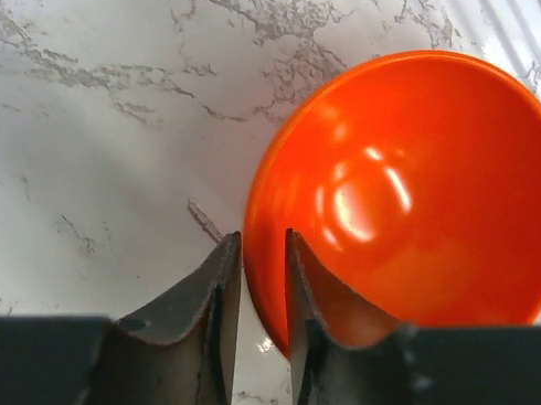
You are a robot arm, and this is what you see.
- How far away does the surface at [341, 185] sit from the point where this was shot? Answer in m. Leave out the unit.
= 0.175
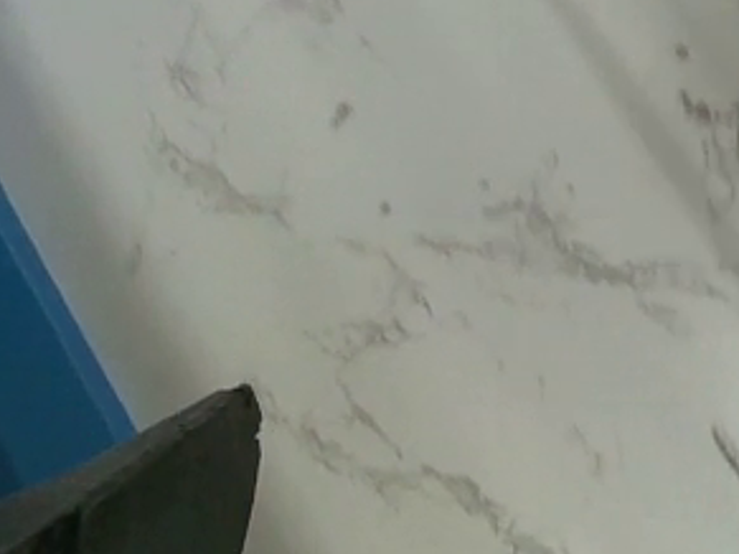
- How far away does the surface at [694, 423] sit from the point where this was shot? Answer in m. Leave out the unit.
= 0.308
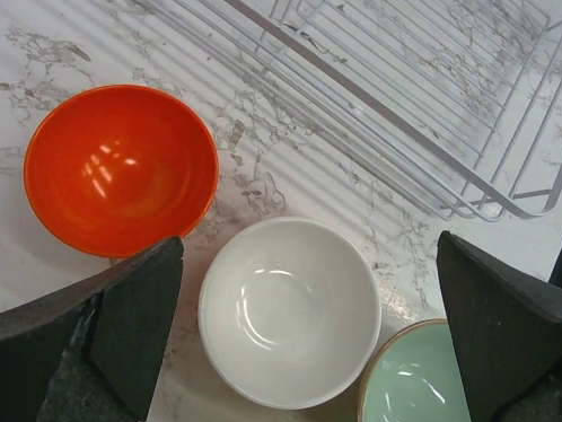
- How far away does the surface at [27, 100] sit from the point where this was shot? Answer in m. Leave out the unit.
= 0.333
